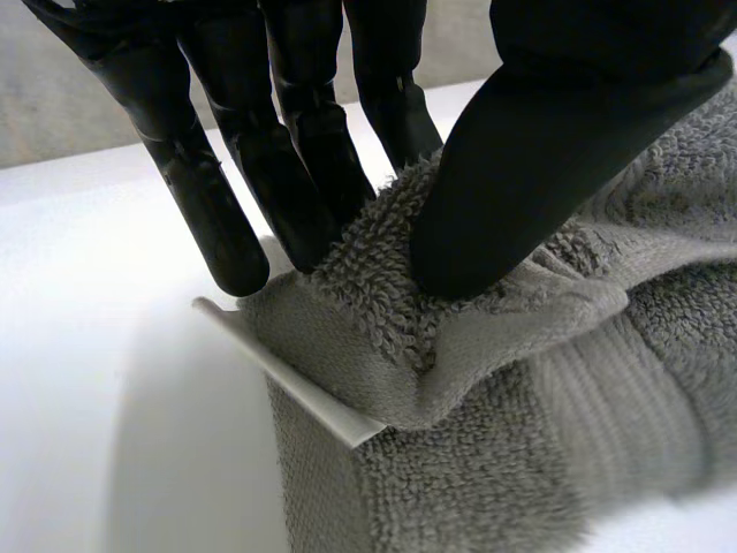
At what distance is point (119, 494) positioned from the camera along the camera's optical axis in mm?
143

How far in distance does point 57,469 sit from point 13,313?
0.439 feet

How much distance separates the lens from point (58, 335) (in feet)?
0.727

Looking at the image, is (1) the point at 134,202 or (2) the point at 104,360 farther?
(1) the point at 134,202

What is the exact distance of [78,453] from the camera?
15.9 centimetres

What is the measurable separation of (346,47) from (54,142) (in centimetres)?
36.8

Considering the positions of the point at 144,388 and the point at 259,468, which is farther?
the point at 144,388

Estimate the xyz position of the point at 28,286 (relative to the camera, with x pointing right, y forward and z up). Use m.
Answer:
(-0.205, 0.269, -0.004)

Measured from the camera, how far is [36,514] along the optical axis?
0.461ft

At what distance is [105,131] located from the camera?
1.743ft

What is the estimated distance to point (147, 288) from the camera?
249mm

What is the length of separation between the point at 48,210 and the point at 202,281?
22.6 cm

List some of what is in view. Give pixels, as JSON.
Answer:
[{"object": "white label", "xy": [289, 381]}, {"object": "towel", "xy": [484, 381]}]

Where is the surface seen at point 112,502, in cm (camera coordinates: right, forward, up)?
(-8.1, 14.1, -7.0)

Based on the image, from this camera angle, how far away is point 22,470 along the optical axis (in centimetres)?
15.6

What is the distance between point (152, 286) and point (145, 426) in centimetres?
10.7

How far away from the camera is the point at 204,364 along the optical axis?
0.191m

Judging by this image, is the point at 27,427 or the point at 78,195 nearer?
the point at 27,427
